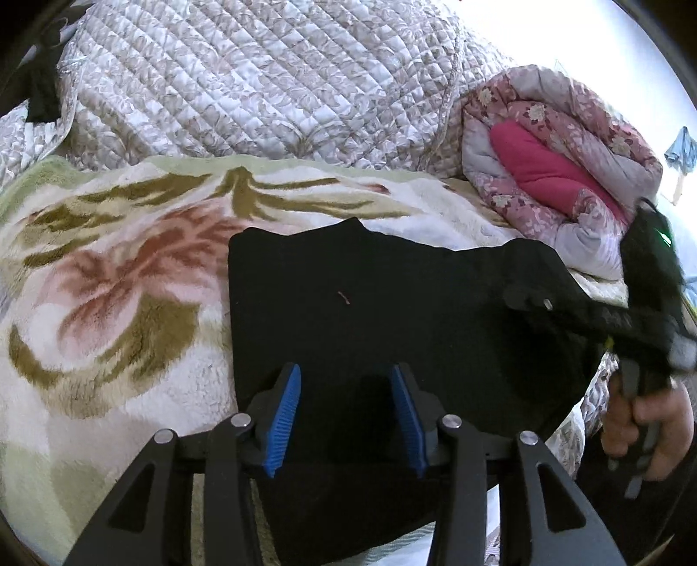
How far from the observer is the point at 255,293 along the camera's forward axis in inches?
5.80

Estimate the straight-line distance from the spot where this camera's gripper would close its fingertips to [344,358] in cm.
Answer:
0.7

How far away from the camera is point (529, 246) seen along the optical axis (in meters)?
0.272

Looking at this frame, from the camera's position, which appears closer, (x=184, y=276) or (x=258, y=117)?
(x=184, y=276)

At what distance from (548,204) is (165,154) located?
2.287 ft

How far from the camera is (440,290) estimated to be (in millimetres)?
198

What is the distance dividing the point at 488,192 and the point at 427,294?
0.442 meters

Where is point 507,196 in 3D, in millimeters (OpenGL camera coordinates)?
(331, 210, -441)

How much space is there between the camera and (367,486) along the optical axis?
0.096 m

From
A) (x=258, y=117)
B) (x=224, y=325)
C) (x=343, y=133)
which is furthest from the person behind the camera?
(x=343, y=133)

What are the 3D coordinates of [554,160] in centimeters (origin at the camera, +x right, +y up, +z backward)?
(39.7, 26.3, -33.7)

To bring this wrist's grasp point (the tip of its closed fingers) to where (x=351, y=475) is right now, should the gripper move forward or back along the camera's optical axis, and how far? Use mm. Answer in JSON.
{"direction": "back", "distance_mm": 32}

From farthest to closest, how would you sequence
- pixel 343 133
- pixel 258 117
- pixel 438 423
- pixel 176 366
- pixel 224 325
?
pixel 343 133 > pixel 258 117 > pixel 224 325 > pixel 176 366 > pixel 438 423

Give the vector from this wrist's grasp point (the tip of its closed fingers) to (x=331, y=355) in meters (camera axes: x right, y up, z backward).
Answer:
(-0.007, 0.006, -0.006)

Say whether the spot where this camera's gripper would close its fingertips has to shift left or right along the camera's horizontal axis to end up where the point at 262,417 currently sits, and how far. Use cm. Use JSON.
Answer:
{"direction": "left", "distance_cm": 2.7}

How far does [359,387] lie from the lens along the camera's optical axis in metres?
0.128

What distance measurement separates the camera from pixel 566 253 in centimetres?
33.1

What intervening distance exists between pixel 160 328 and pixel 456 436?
155 mm

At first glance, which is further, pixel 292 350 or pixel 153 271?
pixel 153 271

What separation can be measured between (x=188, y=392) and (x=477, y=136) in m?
0.664

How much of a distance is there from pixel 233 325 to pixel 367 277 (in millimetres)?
96

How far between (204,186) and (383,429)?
0.322 m

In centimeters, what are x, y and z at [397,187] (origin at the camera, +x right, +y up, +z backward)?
(8.8, 18.4, -41.0)

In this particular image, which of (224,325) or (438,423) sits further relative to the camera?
(224,325)

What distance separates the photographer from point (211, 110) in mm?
317

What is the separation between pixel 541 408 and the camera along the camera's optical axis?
13.6 centimetres

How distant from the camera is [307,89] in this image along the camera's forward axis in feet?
1.180
